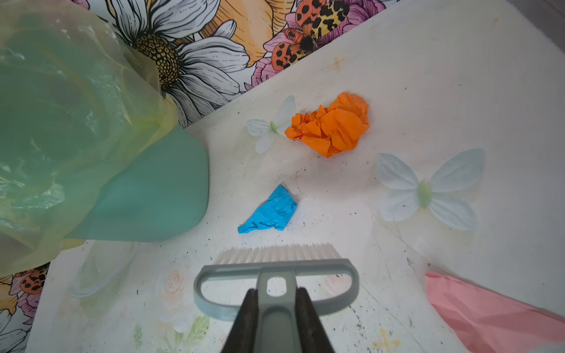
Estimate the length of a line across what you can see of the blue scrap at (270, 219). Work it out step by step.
True size ≈ 4.9 cm
Edge pixels: (258, 207), (282, 230)
Apparent size = sqrt((282 - 258)^2 + (230 - 207)^2) = 33 px
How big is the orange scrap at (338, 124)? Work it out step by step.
True size ≈ 9.5 cm
Edge pixels: (302, 141), (367, 112)
Apparent size = sqrt((367 - 302)^2 + (141 - 112)^2) = 71 px
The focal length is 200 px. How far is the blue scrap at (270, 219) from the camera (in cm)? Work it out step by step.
Distance = focal length * true size / apparent size = 200 * 4.9 / 33 = 29.7 cm
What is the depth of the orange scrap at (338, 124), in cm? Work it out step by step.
Distance = focal length * true size / apparent size = 200 * 9.5 / 71 = 26.8 cm
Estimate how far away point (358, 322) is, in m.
0.215
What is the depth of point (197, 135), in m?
0.447
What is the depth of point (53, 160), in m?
0.175
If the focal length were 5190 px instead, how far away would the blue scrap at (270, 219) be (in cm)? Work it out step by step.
Distance = focal length * true size / apparent size = 5190 * 4.9 / 33 = 770.6 cm
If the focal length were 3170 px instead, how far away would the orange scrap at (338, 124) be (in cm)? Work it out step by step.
Distance = focal length * true size / apparent size = 3170 * 9.5 / 71 = 424.2 cm
